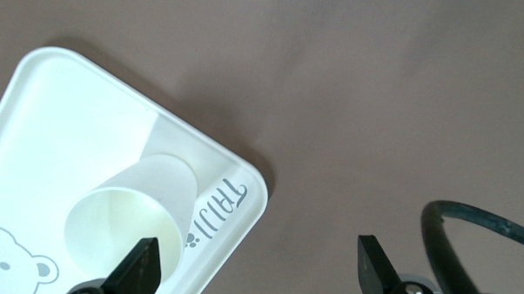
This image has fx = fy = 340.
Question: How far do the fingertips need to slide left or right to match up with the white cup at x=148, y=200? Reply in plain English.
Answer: Relative to the jaws, the side-to-side position of the white cup at x=148, y=200 is 7 centimetres to the left.

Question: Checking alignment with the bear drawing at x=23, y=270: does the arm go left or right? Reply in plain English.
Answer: The side of the gripper that the bear drawing at x=23, y=270 is on is the left.

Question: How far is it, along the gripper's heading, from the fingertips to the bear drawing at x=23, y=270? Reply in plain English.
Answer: Along the tool axis, the bear drawing at x=23, y=270 sits beyond the tool tip by 14 centimetres.

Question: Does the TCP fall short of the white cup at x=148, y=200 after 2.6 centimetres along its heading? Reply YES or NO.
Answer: YES

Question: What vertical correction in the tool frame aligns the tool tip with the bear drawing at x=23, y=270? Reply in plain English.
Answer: On the wrist cam picture, the bear drawing at x=23, y=270 is away from where the fingers aim, vertically, by 10 centimetres down.

